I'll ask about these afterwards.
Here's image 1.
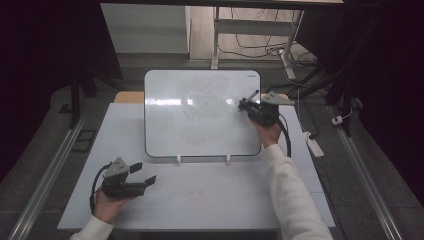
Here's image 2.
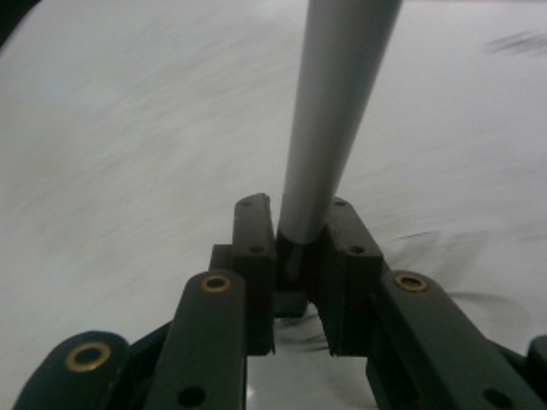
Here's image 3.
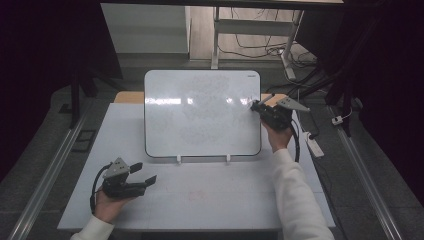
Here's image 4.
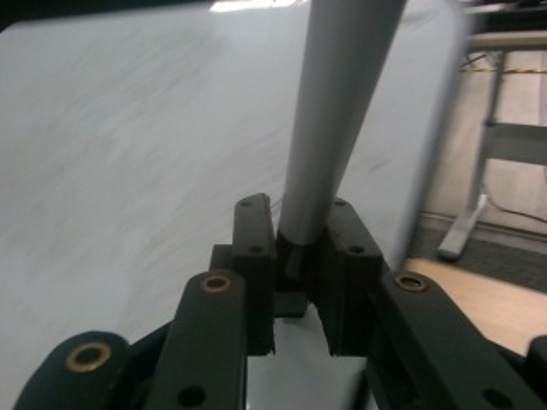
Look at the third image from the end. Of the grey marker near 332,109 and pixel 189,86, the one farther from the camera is pixel 189,86.
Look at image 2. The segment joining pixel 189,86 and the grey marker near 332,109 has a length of 14.0 centimetres.
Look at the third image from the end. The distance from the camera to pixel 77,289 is 15.9 centimetres.
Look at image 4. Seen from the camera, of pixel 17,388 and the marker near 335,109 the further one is pixel 17,388.
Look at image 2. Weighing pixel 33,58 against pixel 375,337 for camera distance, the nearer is pixel 375,337.
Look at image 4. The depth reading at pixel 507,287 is 33.2 centimetres.
